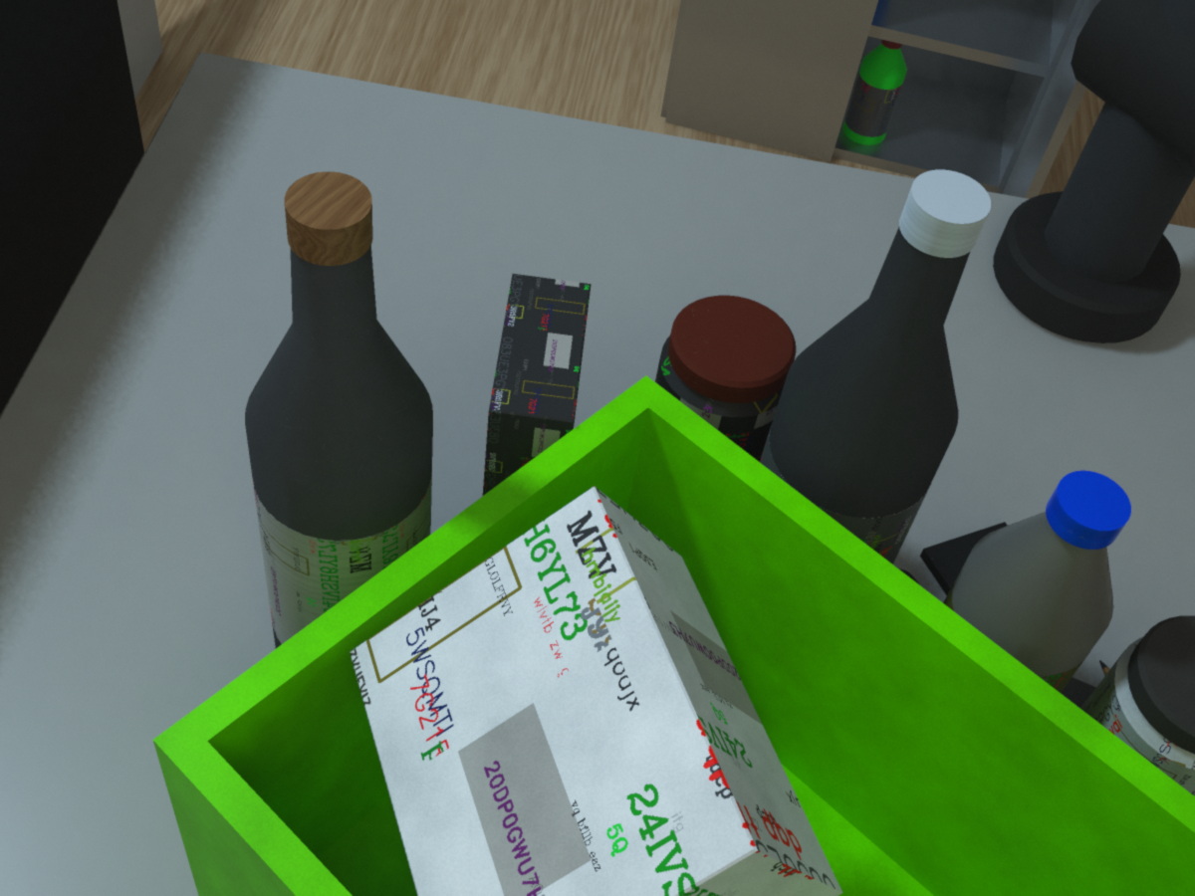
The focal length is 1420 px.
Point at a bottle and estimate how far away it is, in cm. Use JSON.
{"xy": [335, 418], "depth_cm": 54.3}
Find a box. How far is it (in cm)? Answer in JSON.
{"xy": [580, 729], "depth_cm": 47.1}
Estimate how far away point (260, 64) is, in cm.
101.3
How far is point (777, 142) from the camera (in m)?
2.11
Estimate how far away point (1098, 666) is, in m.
0.77
